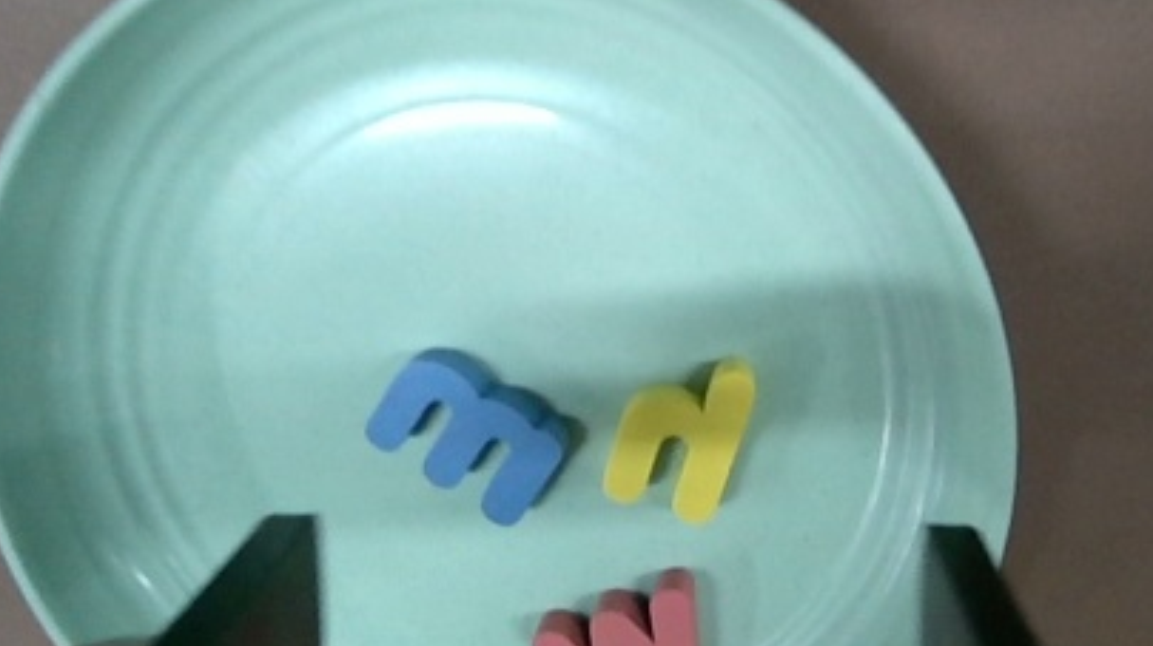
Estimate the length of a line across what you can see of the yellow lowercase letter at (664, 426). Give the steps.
Physical size ≈ 2.3 cm
Edge pixels: (624, 414), (738, 448)
Size in the image = sqrt((738 - 624)^2 + (448 - 414)^2) = 119 px
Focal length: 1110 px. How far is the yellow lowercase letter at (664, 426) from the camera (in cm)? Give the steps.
Distance from the camera = focal length * physical size / size in the image = 1110 * 2.3 / 119 = 21.5 cm
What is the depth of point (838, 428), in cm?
21.6
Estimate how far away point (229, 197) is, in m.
0.221
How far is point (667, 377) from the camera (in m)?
0.221
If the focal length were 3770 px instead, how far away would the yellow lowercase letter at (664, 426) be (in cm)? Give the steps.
Distance from the camera = focal length * physical size / size in the image = 3770 * 2.3 / 119 = 72.9 cm
